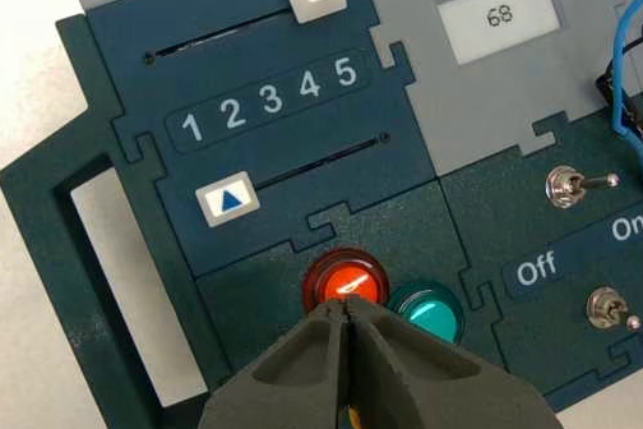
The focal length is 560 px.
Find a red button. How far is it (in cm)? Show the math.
Position in the image: (347, 275)
Edges: (303, 282), (384, 273)
Size in pixels = √((384 − 303)² + (282 − 273)²) = 81 px
Actual size ≈ 3.1 cm
Depth = focal length × actual size / size in pixels = 560 × 3.1 / 81 = 21.4 cm
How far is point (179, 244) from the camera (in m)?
0.197
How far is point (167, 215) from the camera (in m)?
0.196
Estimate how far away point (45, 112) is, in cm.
26.7
